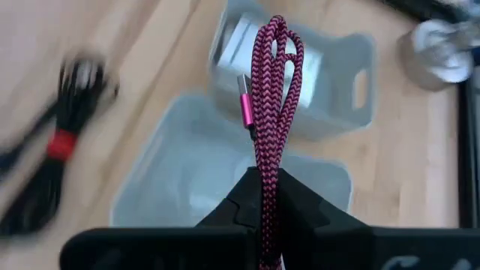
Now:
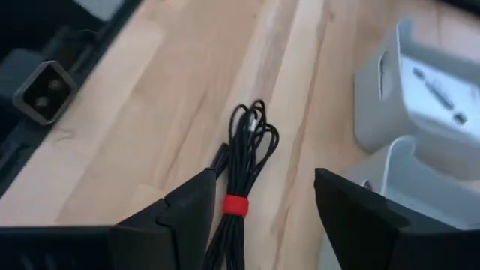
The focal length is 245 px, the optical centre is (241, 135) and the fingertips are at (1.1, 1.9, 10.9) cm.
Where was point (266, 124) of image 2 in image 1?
[102, 79]
